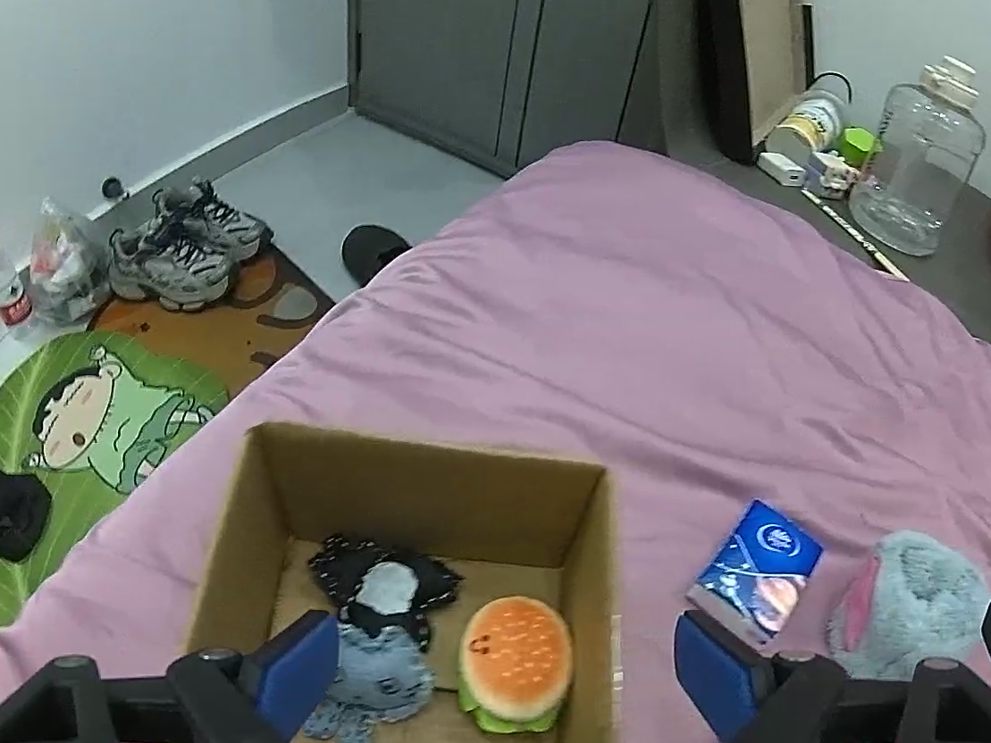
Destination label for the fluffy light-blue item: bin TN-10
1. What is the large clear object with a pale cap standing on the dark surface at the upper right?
It is a large clear plastic bottle.
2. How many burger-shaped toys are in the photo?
Just one.
3. Can I get the width of the burger plush located at (x=516, y=662)?
4.8 centimeters
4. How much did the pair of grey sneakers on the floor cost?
The photo can't show what the sneakers cost.
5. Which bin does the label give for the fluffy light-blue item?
The label gives bin TN-10.
6. In this image, which is closer: the pink bed located at (x=694, y=331) or the blue tissue pack located at (x=759, y=572)?
the blue tissue pack
